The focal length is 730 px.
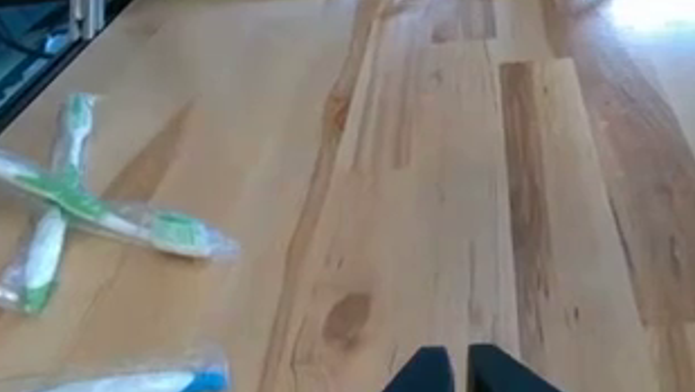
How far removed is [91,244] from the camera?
35.4 cm

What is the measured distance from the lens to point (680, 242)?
0.937 ft

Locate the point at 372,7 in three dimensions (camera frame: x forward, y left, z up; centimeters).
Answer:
(55.7, -2.0, 13.9)

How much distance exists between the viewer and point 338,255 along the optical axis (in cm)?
31.5

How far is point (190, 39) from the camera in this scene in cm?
55.9

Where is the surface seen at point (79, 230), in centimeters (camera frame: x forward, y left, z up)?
(36.6, 13.0, -1.8)

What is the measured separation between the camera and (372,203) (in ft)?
1.127

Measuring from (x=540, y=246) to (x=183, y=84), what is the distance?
0.285 m

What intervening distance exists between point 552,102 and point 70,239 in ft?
0.844

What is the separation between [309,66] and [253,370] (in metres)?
0.263

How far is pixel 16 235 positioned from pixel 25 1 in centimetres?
40.8

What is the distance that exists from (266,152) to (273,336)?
14.4 centimetres

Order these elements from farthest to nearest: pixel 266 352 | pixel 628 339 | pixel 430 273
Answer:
1. pixel 430 273
2. pixel 266 352
3. pixel 628 339

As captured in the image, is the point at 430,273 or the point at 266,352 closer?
the point at 266,352

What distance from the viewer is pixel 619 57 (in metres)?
0.428

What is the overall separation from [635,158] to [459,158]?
3.31 inches

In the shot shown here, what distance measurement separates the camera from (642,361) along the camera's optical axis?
0.239m

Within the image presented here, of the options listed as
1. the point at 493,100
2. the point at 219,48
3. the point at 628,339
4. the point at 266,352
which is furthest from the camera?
the point at 219,48

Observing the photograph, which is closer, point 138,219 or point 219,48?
point 138,219

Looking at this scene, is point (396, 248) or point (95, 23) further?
point (95, 23)

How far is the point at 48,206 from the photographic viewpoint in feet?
1.253

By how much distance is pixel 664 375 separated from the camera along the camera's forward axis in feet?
0.762

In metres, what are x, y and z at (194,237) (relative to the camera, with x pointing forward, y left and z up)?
(0.329, 0.067, -0.019)
